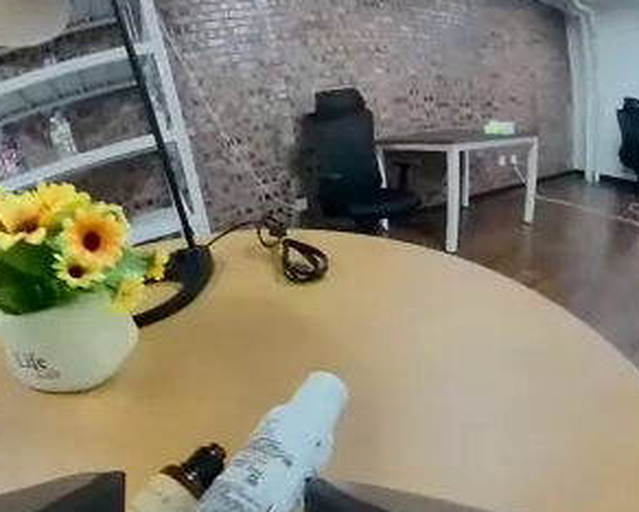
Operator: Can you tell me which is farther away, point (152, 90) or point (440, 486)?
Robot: point (152, 90)
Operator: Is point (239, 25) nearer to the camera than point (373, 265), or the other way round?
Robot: point (373, 265)
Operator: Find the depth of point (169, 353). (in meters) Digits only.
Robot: 0.26
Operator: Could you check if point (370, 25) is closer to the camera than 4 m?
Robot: Yep.
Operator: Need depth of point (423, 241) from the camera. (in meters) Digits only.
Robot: 2.56
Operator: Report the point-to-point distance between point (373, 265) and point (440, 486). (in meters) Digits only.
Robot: 0.28
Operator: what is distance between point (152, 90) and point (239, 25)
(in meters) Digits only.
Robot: 0.77
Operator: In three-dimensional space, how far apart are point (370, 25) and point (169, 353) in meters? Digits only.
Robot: 3.06
